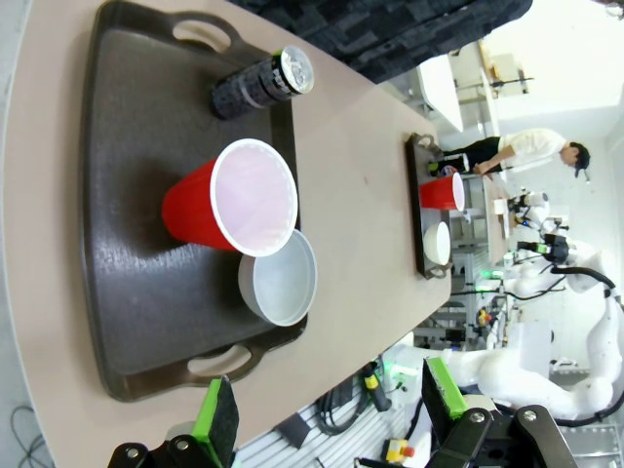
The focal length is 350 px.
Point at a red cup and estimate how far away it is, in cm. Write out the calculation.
Location: (441, 194)
Edges: (442, 177), (442, 209)
Apparent size = 209 - 177 = 32 px
True size ~ 8.3 cm
Distance from the camera = focal length * true size / apparent size = 350 * 8.3 / 32 = 90.8 cm
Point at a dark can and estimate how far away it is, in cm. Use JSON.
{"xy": [283, 77], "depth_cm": 35.3}
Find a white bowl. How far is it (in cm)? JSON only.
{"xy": [278, 282], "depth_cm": 44.6}
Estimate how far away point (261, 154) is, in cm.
30.7
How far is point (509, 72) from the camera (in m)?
3.53
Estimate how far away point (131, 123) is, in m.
0.32
